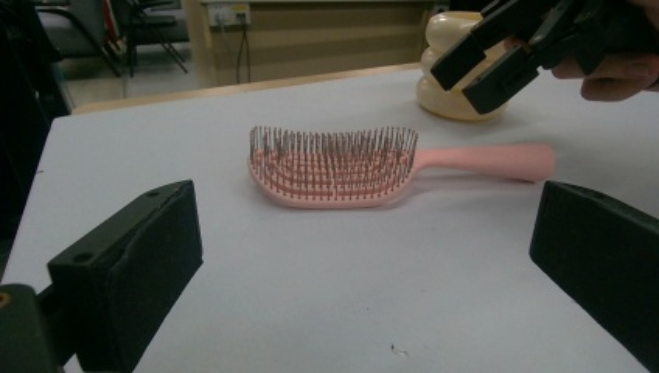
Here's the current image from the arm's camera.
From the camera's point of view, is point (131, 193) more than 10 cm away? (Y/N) Y.
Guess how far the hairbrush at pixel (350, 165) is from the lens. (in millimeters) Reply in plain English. The hairbrush at pixel (350, 165) has a depth from the camera of 252 mm.
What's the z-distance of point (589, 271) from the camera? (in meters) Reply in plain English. From where the picture was taken, point (589, 271) is about 0.080 m away.
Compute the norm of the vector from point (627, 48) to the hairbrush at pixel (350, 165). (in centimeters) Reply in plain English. Measured point to point, point (627, 48) and the hairbrush at pixel (350, 165) are 19.6 cm apart.
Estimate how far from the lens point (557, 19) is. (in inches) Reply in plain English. The camera sees point (557, 19) at a depth of 7.8 in.
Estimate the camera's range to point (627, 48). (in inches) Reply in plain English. Point (627, 48) appears at a camera distance of 8.6 in.
